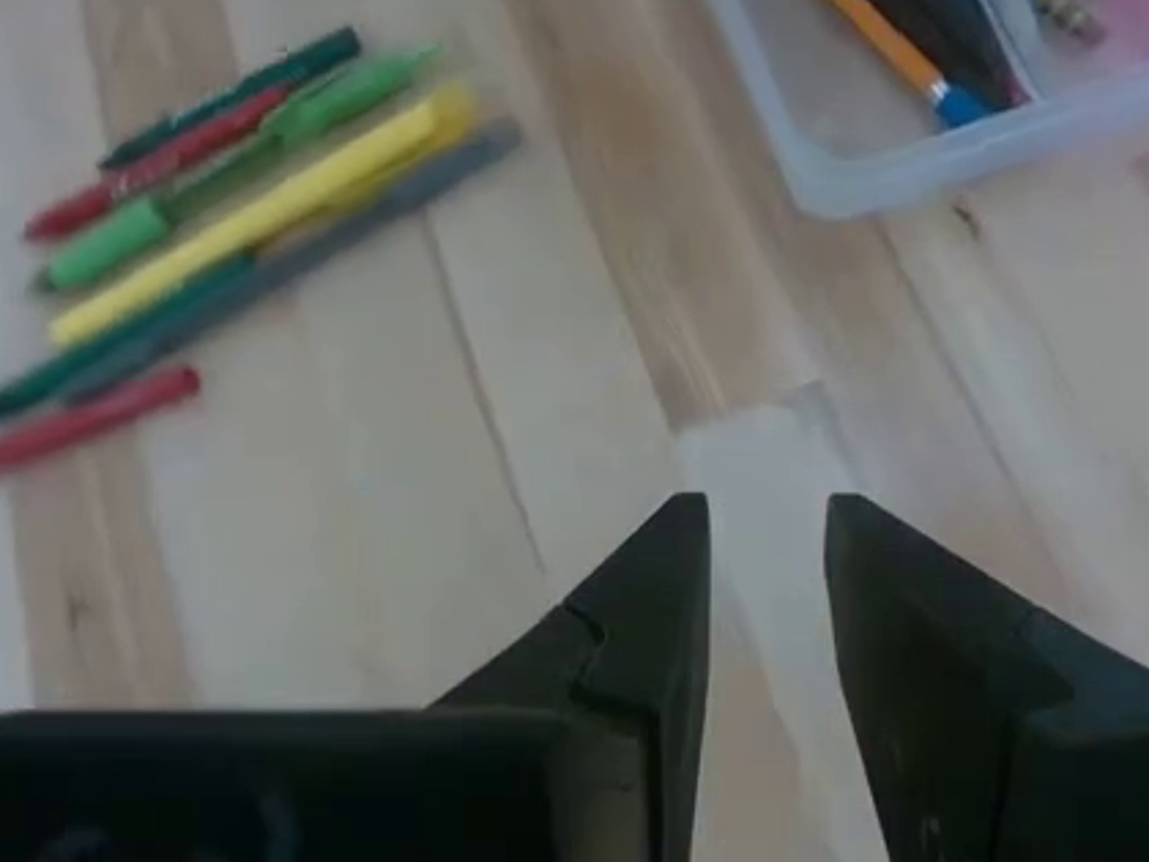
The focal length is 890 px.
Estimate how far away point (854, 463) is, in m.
0.236
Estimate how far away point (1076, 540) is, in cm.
22.7
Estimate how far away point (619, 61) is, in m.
0.279
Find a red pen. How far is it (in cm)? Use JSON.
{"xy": [53, 433], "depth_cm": 24.4}
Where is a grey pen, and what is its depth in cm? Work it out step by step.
Position in the image: (441, 173)
Opposite edges: (64, 398), (517, 126)
Size in the image = √((517 - 64)² + (398 - 126)²) = 528 px
True size ≈ 15.0 cm
Depth = focal length · true size / size in the image = 890 · 15.0 / 528 = 25.3 cm
